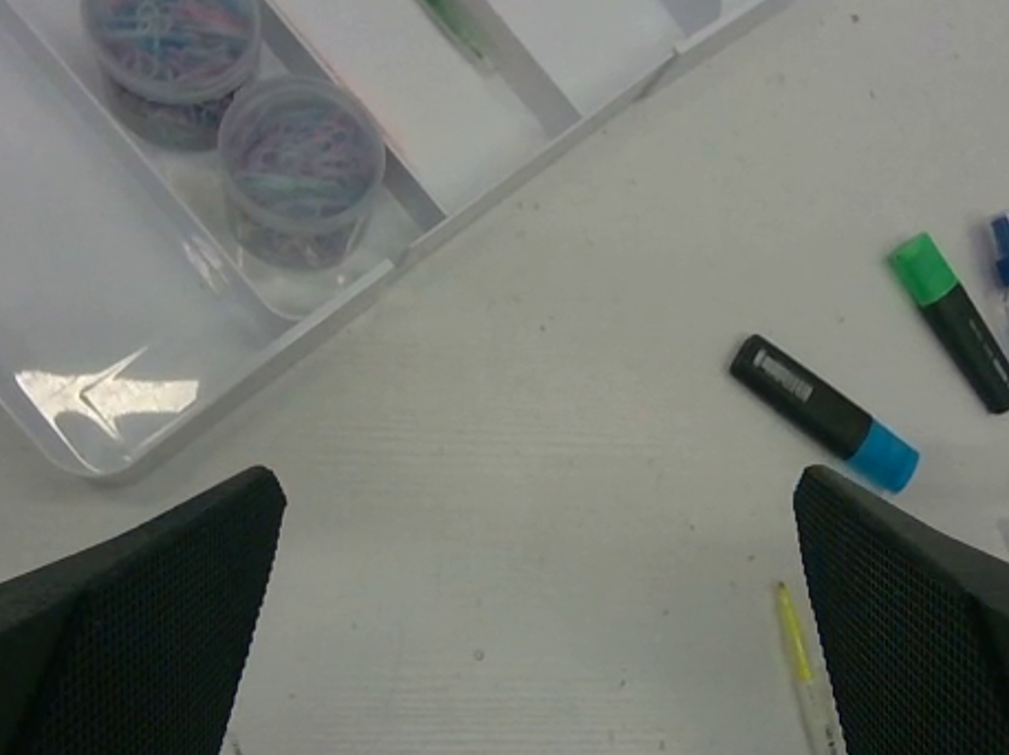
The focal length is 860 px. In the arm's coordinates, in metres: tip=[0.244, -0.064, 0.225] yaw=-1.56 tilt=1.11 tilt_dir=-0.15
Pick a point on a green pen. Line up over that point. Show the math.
Green pen: pixel (452, 14)
Spot straight below the gripper: (382, 561)
Offset right in the picture: about 0.017 m
Offset up in the picture: about 0.247 m
Picture right, in the arm's axes = (cos(yaw), sin(yaw)) = (cos(-1.56), sin(-1.56)) = (0.011, -1.000)
Picture up, in the arm's axes = (-sin(yaw), cos(yaw)) = (1.000, 0.011)
Move = offset right * picture right + offset up * picture up = 0.017 * (0.011, -1.000) + 0.247 * (1.000, 0.011) = (0.247, -0.014) m
Goal = tip + move = (0.244, -0.064) + (0.247, -0.014) = (0.491, -0.078) m
Length of the move = sqrt(0.247^2 + (-0.014)^2) = 0.247 m
Lined up before the move (within 0.02 m)? 0.247 >= 0.02, so no
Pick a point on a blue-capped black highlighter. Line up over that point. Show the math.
Blue-capped black highlighter: pixel (805, 399)
Spot straight below the gripper: (382, 561)
Offset right in the picture: about 0.194 m
Offset up in the picture: about 0.077 m
Picture right, in the arm's axes = (cos(yaw), sin(yaw)) = (cos(-1.56), sin(-1.56)) = (0.011, -1.000)
Picture up, in the arm's axes = (-sin(yaw), cos(yaw)) = (1.000, 0.011)
Move = offset right * picture right + offset up * picture up = 0.194 * (0.011, -1.000) + 0.077 * (1.000, 0.011) = (0.079, -0.193) m
Goal = tip + move = (0.244, -0.064) + (0.079, -0.193) = (0.323, -0.257) m
Length of the move = sqrt(0.079^2 + (-0.193)^2) = 0.209 m
Lined up before the move (within 0.02 m)? 0.209 >= 0.02, so no
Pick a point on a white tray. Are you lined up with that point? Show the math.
White tray: pixel (84, 274)
Spot straight below the gripper: (382, 561)
Offset right in the picture: about -0.121 m
Offset up in the picture: about 0.107 m
Picture right, in the arm's axes = (cos(yaw), sin(yaw)) = (cos(-1.56), sin(-1.56)) = (0.011, -1.000)
Picture up, in the arm's axes = (-sin(yaw), cos(yaw)) = (1.000, 0.011)
Move = offset right * picture right + offset up * picture up = -0.121 * (0.011, -1.000) + 0.107 * (1.000, 0.011) = (0.106, 0.122) m
Goal = tip + move = (0.244, -0.064) + (0.106, 0.122) = (0.350, 0.058) m
Length of the move = sqrt(0.106^2 + 0.122^2) = 0.162 m
Lined up (within 0.02 m)? 0.162 >= 0.02, so no
